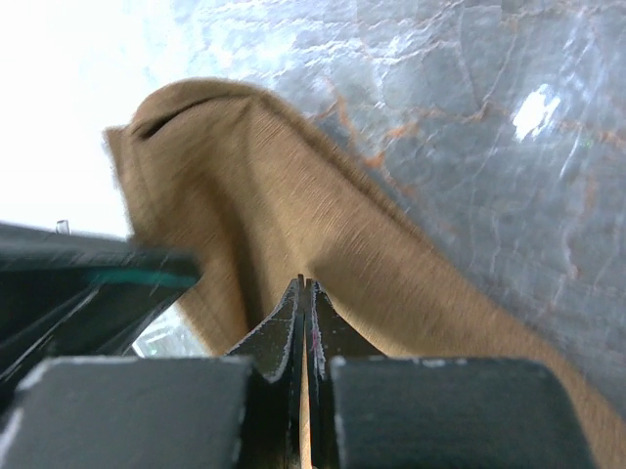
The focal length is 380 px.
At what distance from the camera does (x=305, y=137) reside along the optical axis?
0.146 m

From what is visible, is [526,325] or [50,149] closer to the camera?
[526,325]

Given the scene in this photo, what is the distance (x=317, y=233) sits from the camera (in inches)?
5.33

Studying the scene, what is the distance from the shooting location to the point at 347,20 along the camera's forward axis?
130 millimetres

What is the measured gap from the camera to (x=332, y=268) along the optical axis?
13.3cm

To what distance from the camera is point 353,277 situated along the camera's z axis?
0.423 ft

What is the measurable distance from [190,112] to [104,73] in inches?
8.78

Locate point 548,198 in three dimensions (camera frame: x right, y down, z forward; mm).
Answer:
(62, -10, 99)

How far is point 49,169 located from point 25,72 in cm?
13.6

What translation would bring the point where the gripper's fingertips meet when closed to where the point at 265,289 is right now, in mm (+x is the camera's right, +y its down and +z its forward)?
(-17, 2, 14)

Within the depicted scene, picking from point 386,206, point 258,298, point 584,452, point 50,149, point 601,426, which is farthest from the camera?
point 50,149

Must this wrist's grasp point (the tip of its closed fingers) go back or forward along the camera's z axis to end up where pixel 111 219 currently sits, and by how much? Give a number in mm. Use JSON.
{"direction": "forward", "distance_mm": 240}

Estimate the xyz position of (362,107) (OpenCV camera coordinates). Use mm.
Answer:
(18, -45, 134)

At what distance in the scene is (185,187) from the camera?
5.81 inches

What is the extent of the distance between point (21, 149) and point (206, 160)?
53.0 cm

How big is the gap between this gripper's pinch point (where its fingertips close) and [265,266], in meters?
0.022

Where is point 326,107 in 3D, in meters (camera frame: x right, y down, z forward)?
(0.006, -0.049, 0.146)

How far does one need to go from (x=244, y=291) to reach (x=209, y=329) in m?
0.021

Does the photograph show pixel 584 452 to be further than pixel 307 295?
No

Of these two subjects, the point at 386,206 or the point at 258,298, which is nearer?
the point at 386,206

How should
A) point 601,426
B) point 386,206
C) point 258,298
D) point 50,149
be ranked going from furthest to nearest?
point 50,149, point 258,298, point 386,206, point 601,426

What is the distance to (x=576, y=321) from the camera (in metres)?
0.101

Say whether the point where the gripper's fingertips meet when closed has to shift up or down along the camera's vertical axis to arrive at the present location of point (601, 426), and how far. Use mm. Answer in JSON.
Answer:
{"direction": "down", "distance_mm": 29}

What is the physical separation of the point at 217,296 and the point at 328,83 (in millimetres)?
94

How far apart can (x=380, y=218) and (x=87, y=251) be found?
94 millimetres

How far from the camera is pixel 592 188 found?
0.092 meters

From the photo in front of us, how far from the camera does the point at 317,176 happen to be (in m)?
0.138
